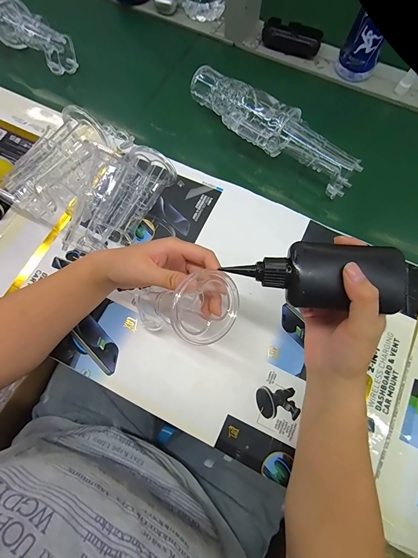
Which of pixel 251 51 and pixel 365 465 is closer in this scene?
pixel 365 465

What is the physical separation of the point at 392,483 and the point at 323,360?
8.04 inches

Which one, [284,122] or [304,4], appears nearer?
[284,122]

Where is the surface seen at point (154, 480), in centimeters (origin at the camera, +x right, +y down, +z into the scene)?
(-7.5, 27.7, 37.7)

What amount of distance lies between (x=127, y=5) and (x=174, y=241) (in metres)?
0.604

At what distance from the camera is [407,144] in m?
0.554

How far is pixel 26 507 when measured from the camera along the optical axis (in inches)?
8.56

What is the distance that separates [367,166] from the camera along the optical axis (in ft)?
1.986

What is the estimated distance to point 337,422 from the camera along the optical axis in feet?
0.831

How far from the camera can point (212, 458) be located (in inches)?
17.64

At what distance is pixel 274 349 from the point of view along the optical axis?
0.359 metres

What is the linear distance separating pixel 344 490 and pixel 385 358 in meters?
0.174

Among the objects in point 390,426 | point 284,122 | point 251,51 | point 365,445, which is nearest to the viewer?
point 365,445

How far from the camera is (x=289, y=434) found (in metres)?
0.330

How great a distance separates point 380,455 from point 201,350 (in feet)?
0.804

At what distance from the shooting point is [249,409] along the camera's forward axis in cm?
33.7

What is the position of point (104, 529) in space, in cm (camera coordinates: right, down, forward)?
(-8.8, 21.2, 23.2)

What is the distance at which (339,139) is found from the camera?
603mm

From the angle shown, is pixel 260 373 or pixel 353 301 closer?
pixel 353 301

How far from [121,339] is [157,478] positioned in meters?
0.202

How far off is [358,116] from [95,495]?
0.732 m

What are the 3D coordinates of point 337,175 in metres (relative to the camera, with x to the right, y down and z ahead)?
(0.191, -0.153, 0.415)

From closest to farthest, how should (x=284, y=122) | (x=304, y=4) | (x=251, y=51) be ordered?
(x=284, y=122) < (x=251, y=51) < (x=304, y=4)
